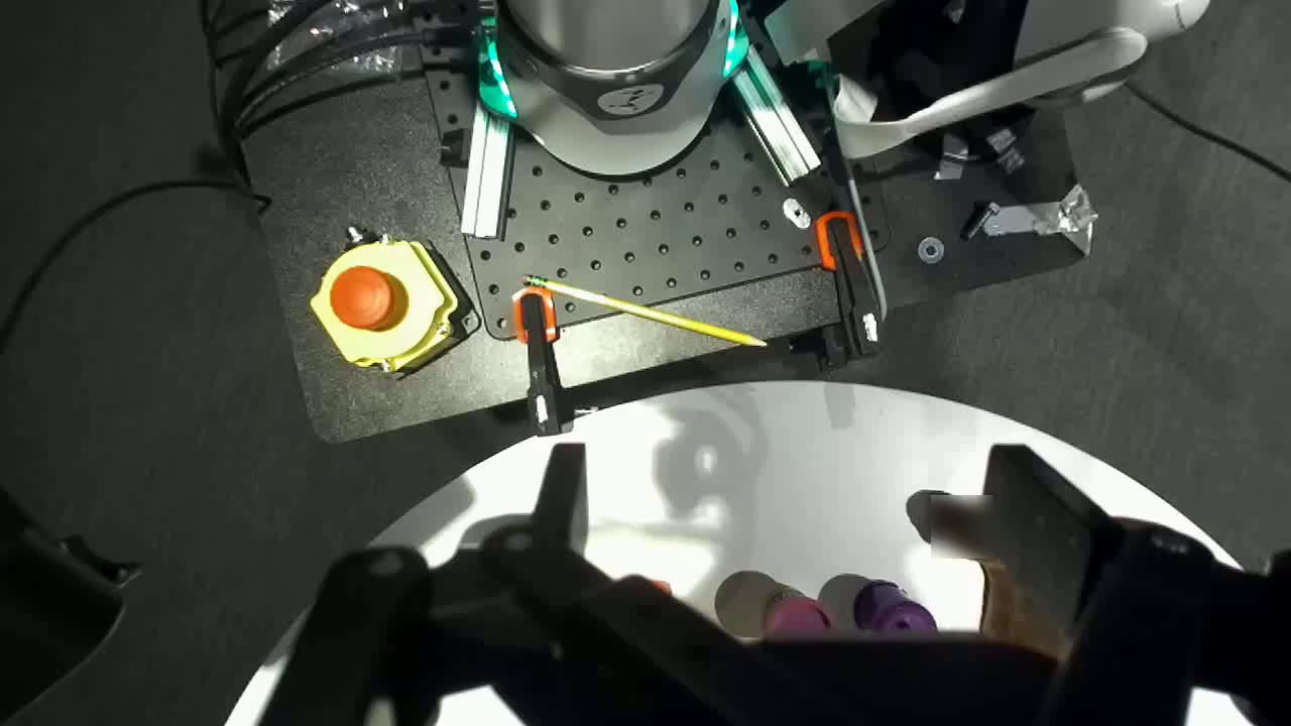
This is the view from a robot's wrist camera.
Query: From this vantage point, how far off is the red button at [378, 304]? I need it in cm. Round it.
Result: 46 centimeters
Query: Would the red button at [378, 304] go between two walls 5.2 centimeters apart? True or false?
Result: True
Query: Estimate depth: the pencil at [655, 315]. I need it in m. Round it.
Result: 0.54 meters
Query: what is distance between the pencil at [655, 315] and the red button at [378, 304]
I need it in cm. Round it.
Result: 19 centimeters
